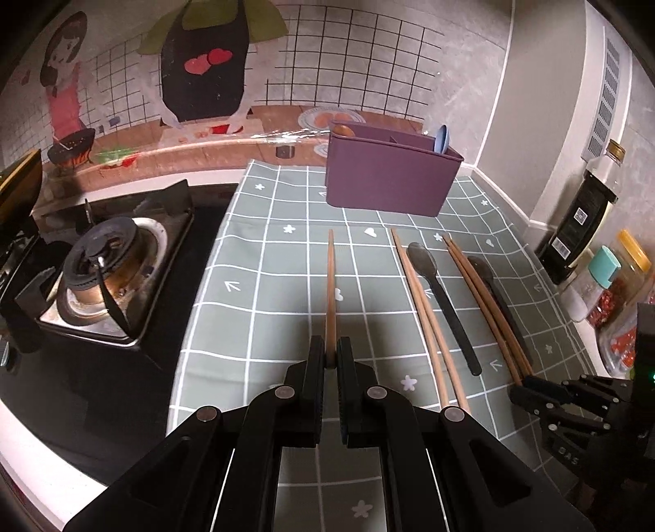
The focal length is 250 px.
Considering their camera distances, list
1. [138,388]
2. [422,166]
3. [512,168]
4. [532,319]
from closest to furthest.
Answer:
[138,388] < [532,319] < [422,166] < [512,168]

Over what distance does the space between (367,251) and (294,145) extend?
0.250 metres

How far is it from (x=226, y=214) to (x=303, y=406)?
282 mm

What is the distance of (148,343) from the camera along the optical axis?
0.171 metres

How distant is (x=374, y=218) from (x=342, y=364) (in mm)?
269

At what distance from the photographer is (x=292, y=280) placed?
0.244 meters

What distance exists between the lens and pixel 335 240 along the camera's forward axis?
0.958 ft

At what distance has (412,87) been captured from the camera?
328 millimetres

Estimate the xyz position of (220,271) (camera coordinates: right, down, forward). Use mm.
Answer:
(-106, -5, 231)

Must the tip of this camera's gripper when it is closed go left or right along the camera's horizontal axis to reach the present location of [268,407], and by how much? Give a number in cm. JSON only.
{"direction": "left", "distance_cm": 1.8}

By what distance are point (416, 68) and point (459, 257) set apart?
33.1cm

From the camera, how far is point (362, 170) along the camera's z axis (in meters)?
0.304

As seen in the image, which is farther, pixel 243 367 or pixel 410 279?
pixel 410 279

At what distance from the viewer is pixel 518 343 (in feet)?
0.689

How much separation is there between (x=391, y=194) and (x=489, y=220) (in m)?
0.194

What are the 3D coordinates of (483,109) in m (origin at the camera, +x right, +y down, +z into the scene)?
(0.306, -0.328, 0.344)

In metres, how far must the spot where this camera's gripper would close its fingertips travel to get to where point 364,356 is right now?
0.078

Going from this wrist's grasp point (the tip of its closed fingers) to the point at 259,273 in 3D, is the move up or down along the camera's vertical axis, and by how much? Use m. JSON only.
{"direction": "up", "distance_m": 0.038}

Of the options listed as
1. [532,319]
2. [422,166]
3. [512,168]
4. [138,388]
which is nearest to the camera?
[138,388]

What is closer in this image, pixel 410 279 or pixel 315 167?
pixel 410 279

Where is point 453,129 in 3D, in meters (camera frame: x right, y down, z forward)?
(0.242, -0.286, 0.385)

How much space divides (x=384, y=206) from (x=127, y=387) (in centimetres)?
37.2

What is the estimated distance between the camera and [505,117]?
31.6 cm

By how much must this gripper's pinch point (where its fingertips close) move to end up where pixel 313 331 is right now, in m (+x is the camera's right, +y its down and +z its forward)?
(-0.013, 0.011, 0.078)

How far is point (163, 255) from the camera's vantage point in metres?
0.232

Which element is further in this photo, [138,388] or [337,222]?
[337,222]

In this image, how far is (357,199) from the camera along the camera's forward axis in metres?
0.338
